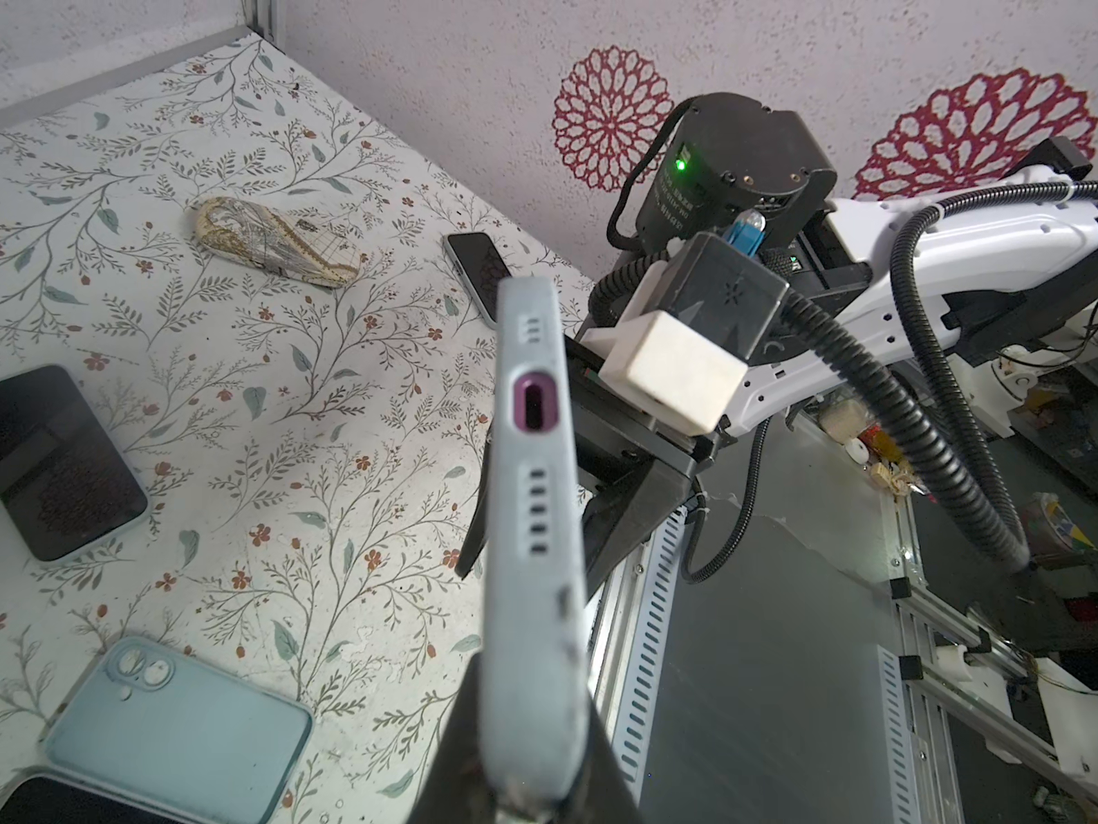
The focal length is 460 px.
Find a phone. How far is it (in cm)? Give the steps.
Location: (66, 486)
Opposite edges: (3, 380), (98, 539)
Span in pixels = √((98 - 3)² + (539 - 380)²) = 185 px
True span ≈ 14.5 cm
Distance from the camera = focal length · true span / span in pixels = 460 · 14.5 / 185 = 36.1 cm
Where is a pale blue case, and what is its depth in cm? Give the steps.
Location: (190, 742)
Opposite edges: (76, 693), (285, 782)
Span in pixels = √((285 - 76)² + (782 - 693)²) = 227 px
True span ≈ 14.8 cm
Distance from the camera = focal length · true span / span in pixels = 460 · 14.8 / 227 = 30.0 cm
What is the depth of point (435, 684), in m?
0.393
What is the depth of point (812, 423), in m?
0.802
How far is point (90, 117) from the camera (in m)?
0.496
